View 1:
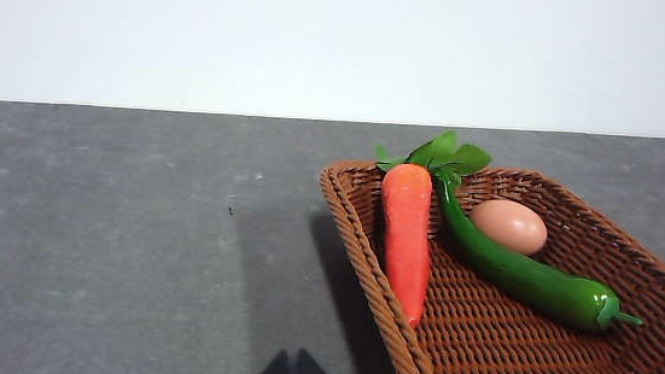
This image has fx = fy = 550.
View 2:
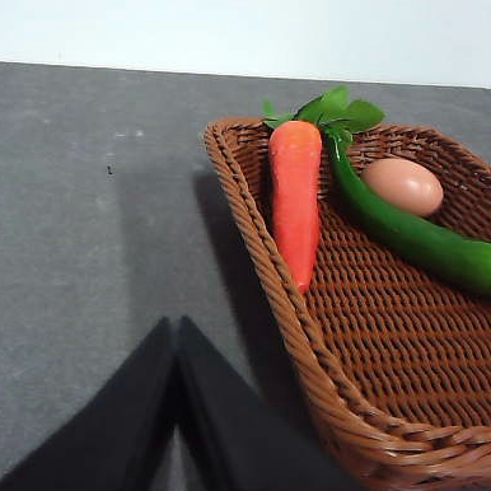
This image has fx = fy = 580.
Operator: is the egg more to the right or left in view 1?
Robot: right
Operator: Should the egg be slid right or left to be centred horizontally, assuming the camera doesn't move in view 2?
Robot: left
